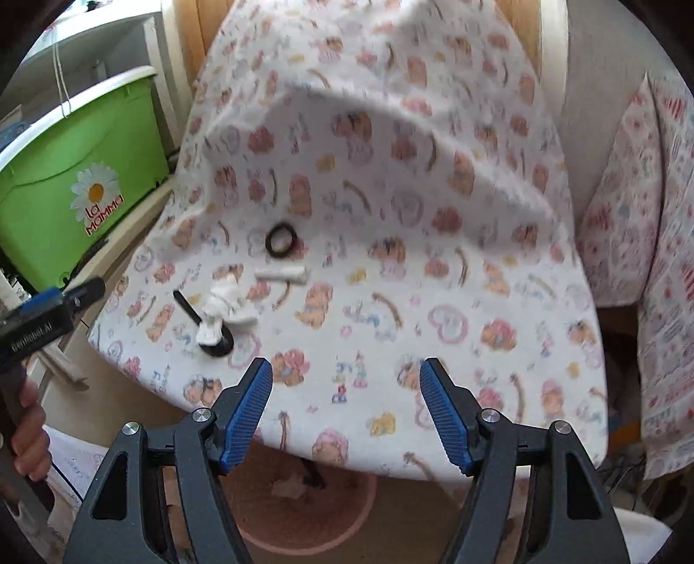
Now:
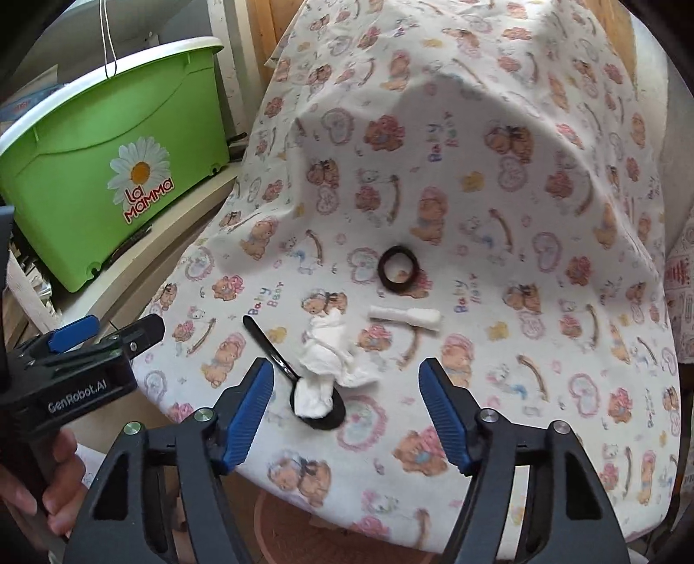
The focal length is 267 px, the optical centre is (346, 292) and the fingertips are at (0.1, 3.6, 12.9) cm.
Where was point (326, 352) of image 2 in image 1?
[219, 301]
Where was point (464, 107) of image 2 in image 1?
[312, 107]
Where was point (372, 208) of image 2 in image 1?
[260, 197]
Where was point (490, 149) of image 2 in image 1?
[337, 135]
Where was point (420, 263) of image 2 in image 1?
[297, 234]
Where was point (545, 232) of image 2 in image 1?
[401, 192]
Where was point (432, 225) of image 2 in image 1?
[301, 203]
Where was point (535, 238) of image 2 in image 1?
[392, 199]
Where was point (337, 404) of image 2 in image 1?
[225, 336]
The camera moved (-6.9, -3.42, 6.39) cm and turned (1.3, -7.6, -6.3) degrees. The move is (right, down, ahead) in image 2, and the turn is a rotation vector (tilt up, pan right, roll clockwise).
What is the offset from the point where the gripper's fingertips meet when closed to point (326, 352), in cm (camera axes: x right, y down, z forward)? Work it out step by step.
Match in image 1: (219, 301)
Lens distortion: too large to triangulate
Depth by eye ≈ 15.5 cm
Right of the camera = (x - centre x) · depth / focal length = (326 - 346) · 15.5 / 267 = -1.2 cm
Down from the camera = (y - centre y) · depth / focal length = (352 - 292) · 15.5 / 267 = 3.5 cm
From the fingertips = (right, down, depth) - fingertips = (-1.2, 3.5, 15.5) - (0.1, 3.6, 12.9) = (-1.3, -0.1, 2.6) cm
If I closed now, would that point be between the fingertips? no
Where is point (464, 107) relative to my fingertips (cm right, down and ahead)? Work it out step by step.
Match in image 1: (312, 107)
Lens distortion: too large to triangulate
Depth by eye ≈ 14.2 cm
Right of the camera ≈ 8.4 cm
Down from the camera ≈ -13.1 cm
From the fingertips = (right, down, depth) - fingertips = (8.4, -13.1, 14.2) - (0.1, 3.6, 12.9) = (8.3, -16.7, 1.3) cm
If I closed now, would that point be between the fingertips? no
